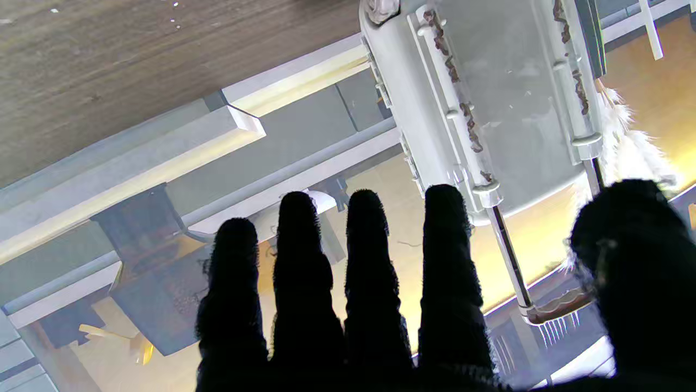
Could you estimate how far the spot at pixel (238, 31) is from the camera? Estimated at 29.5 centimeters.
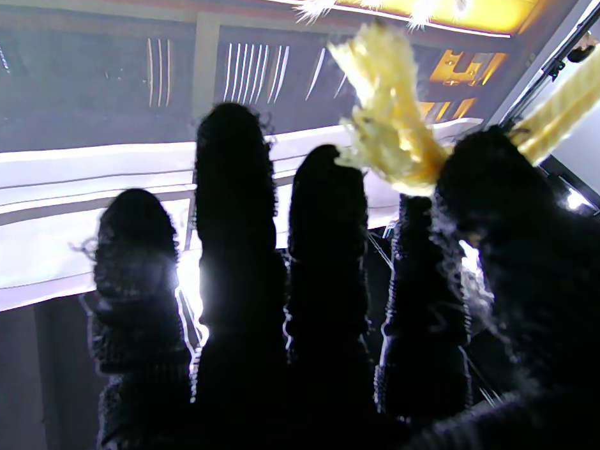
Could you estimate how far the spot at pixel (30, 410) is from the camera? Estimated at 148.6 centimeters.
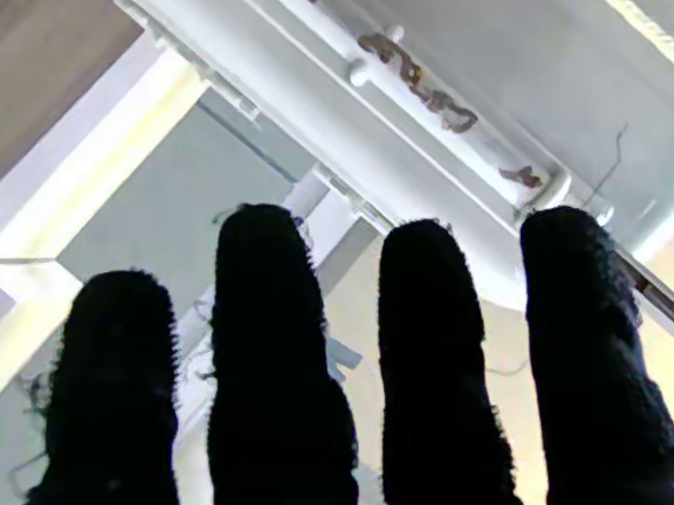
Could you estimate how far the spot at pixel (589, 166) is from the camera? Estimated at 26.9 centimeters.
